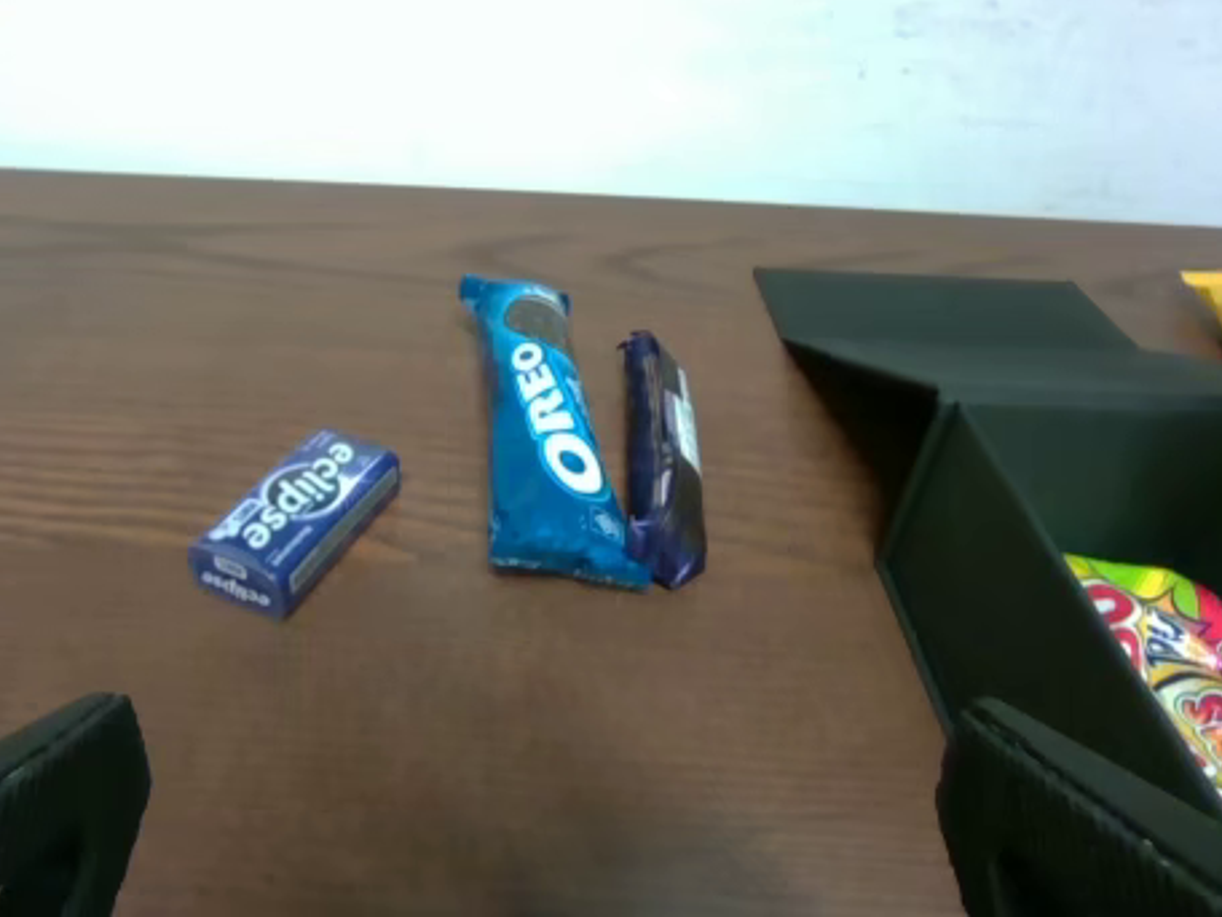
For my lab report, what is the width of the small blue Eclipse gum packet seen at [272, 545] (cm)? 3.9 centimetres
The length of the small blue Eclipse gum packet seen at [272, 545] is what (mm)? 77 millimetres
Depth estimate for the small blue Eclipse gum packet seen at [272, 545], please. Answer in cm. 29.6 centimetres
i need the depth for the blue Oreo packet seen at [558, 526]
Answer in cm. 30.0 centimetres
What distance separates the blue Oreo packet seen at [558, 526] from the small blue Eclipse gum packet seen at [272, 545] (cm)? 9.8 centimetres
